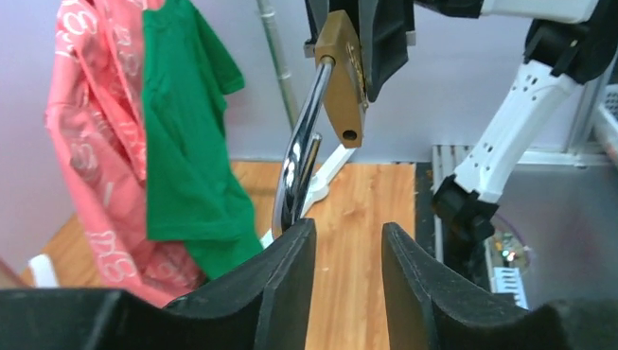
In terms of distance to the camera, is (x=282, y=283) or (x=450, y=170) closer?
(x=282, y=283)

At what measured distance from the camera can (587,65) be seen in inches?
18.18

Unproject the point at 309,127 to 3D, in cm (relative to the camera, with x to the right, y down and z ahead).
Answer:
(0.1, -1.7, 14.8)

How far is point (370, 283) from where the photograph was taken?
2.132 feet

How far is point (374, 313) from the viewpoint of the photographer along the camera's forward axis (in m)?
0.61

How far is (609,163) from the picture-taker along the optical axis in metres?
0.79

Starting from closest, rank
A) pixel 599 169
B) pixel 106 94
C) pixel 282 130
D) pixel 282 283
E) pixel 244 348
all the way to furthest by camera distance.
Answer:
pixel 244 348 → pixel 282 283 → pixel 106 94 → pixel 599 169 → pixel 282 130

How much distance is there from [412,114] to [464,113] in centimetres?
11.0

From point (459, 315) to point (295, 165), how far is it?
0.09 metres

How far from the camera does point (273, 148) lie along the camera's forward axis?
1.01 metres

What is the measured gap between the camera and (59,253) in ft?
2.62

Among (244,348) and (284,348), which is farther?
(284,348)

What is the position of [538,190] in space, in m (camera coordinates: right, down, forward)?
(0.443, 0.030, 0.754)

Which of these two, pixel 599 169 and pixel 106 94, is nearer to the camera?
pixel 106 94

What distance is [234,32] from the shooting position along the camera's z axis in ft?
2.74

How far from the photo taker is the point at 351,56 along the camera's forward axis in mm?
194

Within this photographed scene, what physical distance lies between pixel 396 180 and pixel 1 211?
0.72 metres

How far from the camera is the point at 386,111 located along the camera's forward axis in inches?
34.54

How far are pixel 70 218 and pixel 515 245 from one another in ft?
2.84

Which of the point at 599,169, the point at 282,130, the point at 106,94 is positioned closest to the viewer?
the point at 106,94

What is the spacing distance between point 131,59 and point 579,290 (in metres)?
0.70

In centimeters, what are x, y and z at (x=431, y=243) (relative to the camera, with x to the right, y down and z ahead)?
(21.4, 12.0, 69.9)
